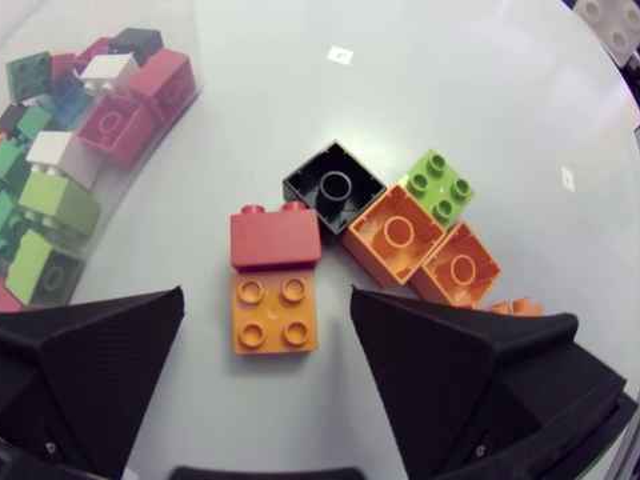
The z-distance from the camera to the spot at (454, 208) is 13 cm.
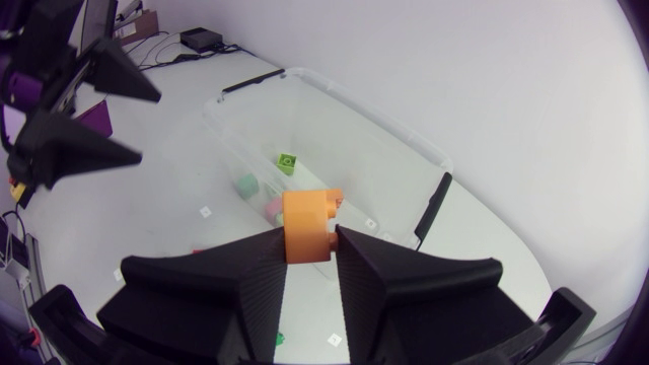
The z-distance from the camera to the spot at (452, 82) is 41 cm.
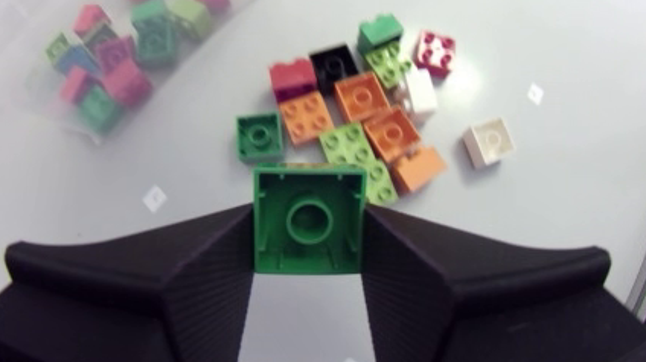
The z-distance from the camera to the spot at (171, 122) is 26 cm.
